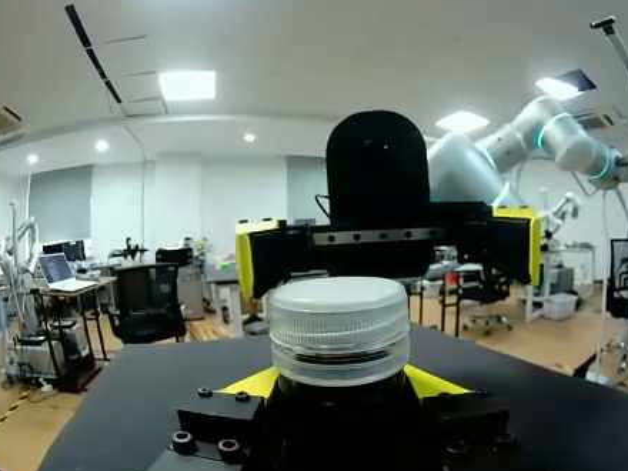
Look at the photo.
Is the distance from the camera to the surface at (571, 213) smaller than the distance from the camera to the surface at (314, 327)? Return a boolean.
false
Which has the larger depth value, the surface at (533, 390) or the surface at (428, 361)?
surface at (428, 361)
Report the point-to-point distance between the surface at (428, 361) and the surface at (153, 270). In cm, please. Digits only.
153.0
What depth does the camera see the surface at (153, 270) at (cm)? Digits only.
152.3
between the surface at (377, 124) and the surface at (157, 176) which is further from camera
surface at (157, 176)
I'd like to know the distance between the surface at (314, 327) and the surface at (571, 213). In cm, please. Digits only.
446.0
